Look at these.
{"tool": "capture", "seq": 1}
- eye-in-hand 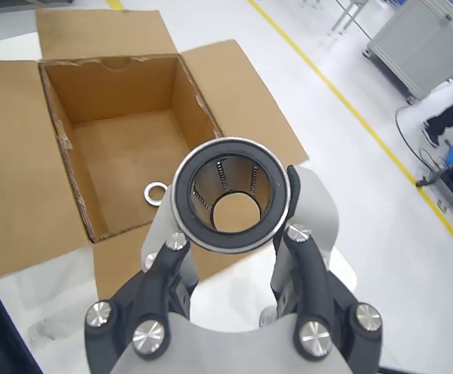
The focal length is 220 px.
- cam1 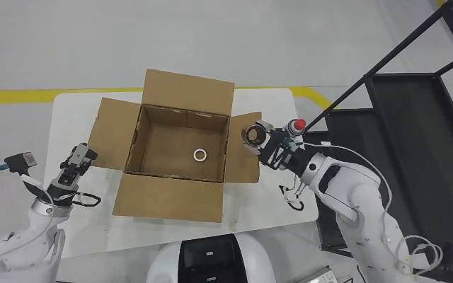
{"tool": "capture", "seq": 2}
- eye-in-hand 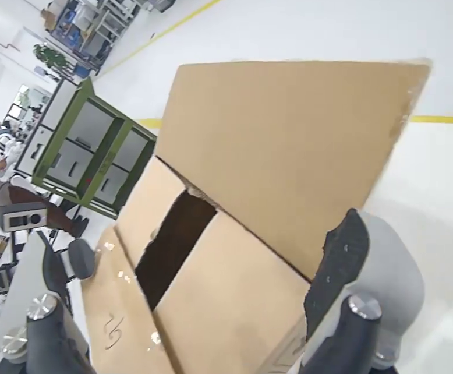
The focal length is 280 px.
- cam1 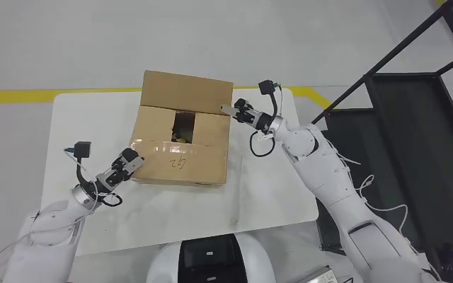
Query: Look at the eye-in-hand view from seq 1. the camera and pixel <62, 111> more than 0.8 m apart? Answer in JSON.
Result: {"result": false}
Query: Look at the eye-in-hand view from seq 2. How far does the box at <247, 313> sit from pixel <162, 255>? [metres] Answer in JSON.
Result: {"result_m": 0.16}
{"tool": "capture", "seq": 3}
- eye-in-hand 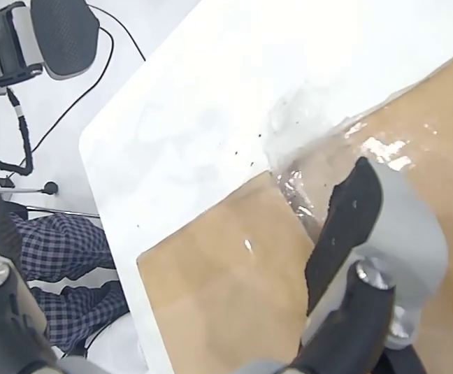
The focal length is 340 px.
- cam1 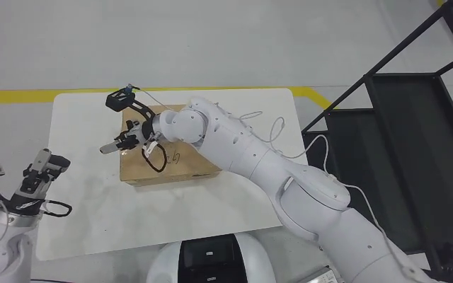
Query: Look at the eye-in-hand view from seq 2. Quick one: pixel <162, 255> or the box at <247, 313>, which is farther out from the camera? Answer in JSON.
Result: {"result": "pixel <162, 255>"}
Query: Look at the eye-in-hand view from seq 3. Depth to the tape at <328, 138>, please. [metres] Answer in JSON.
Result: {"result_m": 0.16}
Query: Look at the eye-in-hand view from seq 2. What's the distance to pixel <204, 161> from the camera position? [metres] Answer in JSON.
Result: {"result_m": 0.26}
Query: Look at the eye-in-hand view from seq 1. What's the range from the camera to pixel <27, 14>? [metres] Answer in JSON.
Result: {"result_m": 1.23}
